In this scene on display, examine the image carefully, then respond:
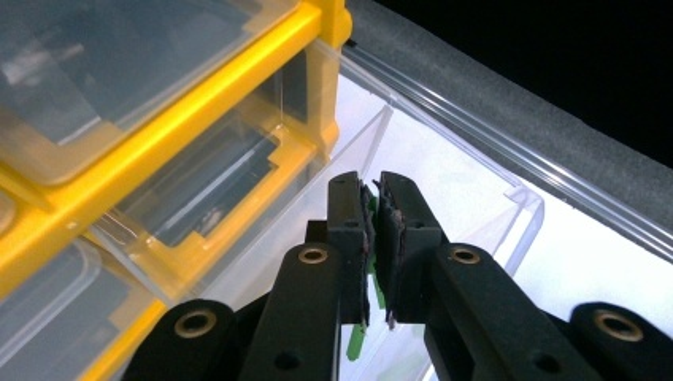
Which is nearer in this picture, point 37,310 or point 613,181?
point 37,310

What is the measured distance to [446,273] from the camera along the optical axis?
68mm

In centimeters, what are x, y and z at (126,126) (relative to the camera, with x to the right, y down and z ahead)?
(-6.4, -2.0, 10.5)

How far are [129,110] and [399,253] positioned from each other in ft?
0.29

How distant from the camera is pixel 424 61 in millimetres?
1253

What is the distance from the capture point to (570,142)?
3.778 ft

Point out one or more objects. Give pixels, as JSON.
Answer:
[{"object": "clear drawer", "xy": [445, 191]}, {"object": "thin green strip", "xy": [356, 338]}]

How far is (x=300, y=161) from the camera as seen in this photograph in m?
0.22

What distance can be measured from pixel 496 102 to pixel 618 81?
0.34 metres

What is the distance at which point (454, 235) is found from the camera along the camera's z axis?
32.9cm

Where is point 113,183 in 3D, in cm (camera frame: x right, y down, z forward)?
(-6.8, -0.2, 10.4)

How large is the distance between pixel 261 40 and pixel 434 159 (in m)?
0.27

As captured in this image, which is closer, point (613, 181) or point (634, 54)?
point (634, 54)

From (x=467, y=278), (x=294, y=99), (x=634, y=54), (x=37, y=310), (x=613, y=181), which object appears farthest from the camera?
(x=613, y=181)

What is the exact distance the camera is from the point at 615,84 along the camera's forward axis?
95.1 cm

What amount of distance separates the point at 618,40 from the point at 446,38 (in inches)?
19.26

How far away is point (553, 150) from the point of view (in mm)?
1143

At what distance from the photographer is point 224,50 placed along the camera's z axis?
0.12 m
